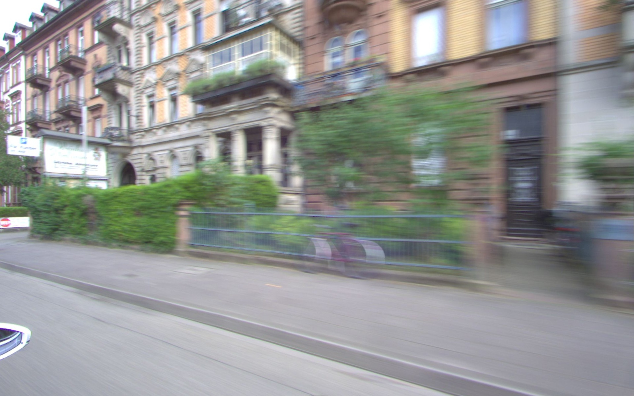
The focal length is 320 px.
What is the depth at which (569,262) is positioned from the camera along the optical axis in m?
6.45

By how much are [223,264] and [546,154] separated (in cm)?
969

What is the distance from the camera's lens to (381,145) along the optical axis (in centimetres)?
686

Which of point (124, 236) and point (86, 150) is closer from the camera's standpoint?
point (124, 236)

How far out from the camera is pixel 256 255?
7.60 m

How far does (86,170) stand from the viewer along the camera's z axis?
13148 millimetres

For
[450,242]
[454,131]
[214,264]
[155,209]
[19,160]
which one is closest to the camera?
[454,131]

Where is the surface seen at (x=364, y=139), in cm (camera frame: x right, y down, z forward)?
(120, -160, 839)

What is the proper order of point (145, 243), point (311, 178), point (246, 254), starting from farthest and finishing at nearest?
point (145, 243), point (311, 178), point (246, 254)

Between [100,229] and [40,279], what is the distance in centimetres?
466

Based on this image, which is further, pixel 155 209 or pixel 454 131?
pixel 155 209

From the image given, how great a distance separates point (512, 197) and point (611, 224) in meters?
6.45

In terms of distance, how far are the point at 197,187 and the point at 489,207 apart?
282 inches

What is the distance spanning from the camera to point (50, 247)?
11094 millimetres

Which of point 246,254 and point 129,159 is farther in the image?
point 129,159

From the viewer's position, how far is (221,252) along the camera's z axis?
319 inches

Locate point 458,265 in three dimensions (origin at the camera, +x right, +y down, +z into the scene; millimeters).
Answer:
(2833, 1174, 6488)

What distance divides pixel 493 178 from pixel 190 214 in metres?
9.22

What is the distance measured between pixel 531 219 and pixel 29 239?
1941cm

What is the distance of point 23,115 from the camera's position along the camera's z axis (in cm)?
3161

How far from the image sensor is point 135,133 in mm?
20845

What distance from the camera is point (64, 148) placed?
1516 cm

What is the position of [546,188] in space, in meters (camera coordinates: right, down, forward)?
(6.85, -0.46, 9.70)
